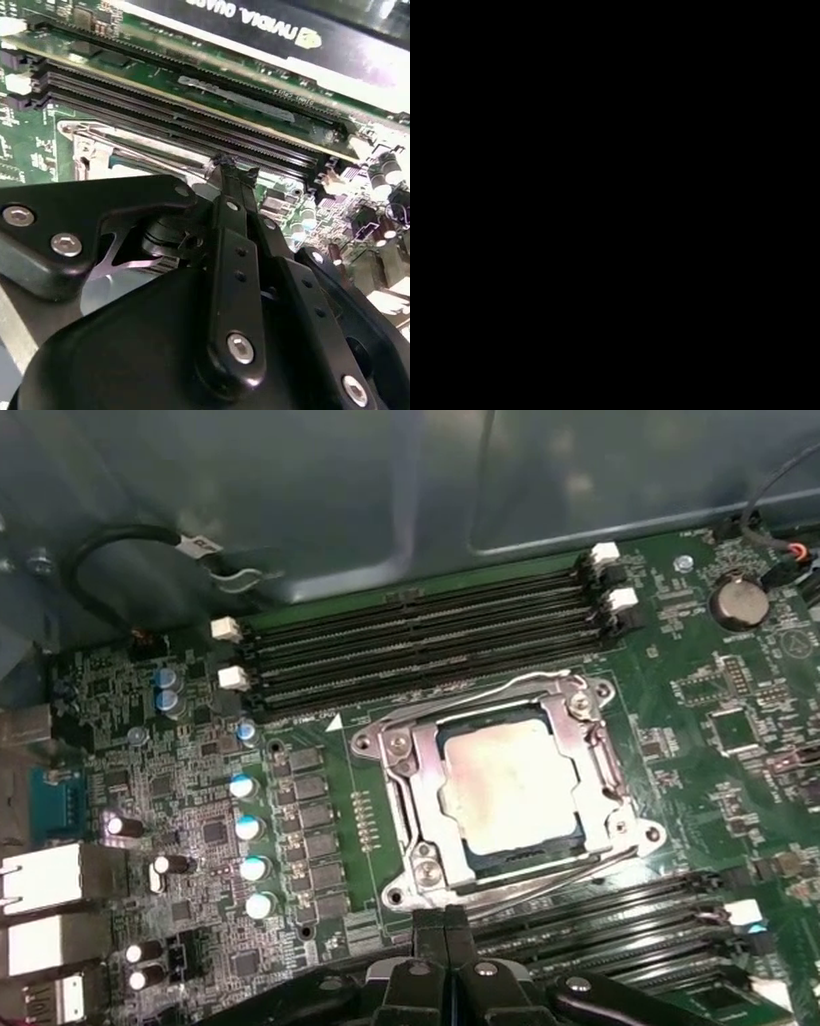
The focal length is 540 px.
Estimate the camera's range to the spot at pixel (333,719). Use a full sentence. The picture puts the spot at pixel (333,719) at a depth of 20.2 cm.
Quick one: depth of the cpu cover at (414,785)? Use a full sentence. The estimated depth of the cpu cover at (414,785) from the camera is 18.9 cm.
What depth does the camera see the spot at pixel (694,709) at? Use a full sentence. The spot at pixel (694,709) is at a depth of 20.5 cm.
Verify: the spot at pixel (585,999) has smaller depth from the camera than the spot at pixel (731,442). yes
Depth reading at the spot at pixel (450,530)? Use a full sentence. Along the camera's viewing axis, the spot at pixel (450,530) is 19.7 cm out.
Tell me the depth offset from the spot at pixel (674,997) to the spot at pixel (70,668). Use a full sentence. The range offset of the spot at pixel (70,668) beyond the spot at pixel (674,997) is 4.0 cm.
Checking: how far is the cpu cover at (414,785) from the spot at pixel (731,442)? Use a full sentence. A straight line from the cpu cover at (414,785) to the spot at pixel (731,442) would be 16.2 cm long.
